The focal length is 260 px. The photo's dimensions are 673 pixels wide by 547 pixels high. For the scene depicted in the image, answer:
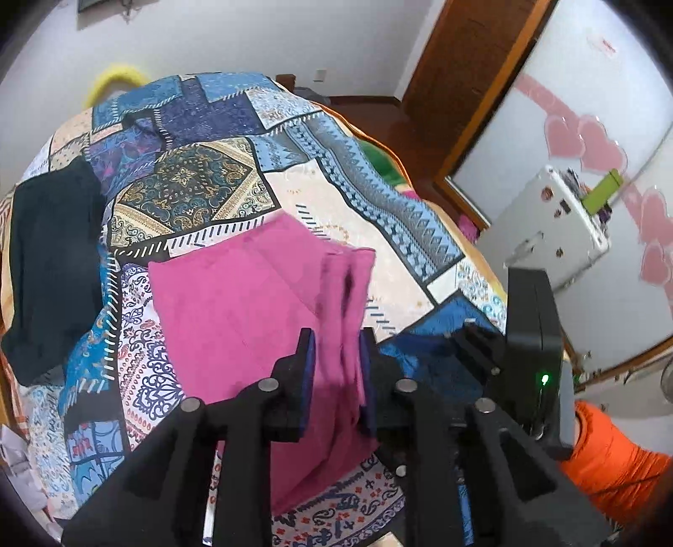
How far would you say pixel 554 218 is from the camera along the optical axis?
62.4cm

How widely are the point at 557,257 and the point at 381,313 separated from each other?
0.781 m

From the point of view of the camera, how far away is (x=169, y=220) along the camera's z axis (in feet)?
0.897

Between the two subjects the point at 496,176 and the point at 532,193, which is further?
the point at 496,176

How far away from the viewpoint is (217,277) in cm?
21.3

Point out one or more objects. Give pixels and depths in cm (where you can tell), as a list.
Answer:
- white cabinet [551,223]: 63.8 cm
- patchwork bedspread [337,202]: 36.6 cm
- black garment [51,261]
- orange sleeve [610,459]

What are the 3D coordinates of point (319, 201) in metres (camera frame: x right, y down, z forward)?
(-0.026, -0.099, 0.359)

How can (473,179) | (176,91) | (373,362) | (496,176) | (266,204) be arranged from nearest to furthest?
1. (373,362)
2. (266,204)
3. (176,91)
4. (496,176)
5. (473,179)

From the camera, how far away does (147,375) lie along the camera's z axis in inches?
5.95

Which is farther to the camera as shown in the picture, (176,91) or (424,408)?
(176,91)

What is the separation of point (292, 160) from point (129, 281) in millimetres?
306

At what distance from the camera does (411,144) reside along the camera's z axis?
164.0 centimetres

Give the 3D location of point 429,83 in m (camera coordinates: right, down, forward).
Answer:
(0.738, -1.514, 1.587)

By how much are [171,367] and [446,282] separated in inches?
12.01

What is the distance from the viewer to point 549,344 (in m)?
0.076

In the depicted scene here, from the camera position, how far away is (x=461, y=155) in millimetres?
1161

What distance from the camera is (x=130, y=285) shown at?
0.693ft

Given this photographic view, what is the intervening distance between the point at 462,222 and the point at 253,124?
1.186 m
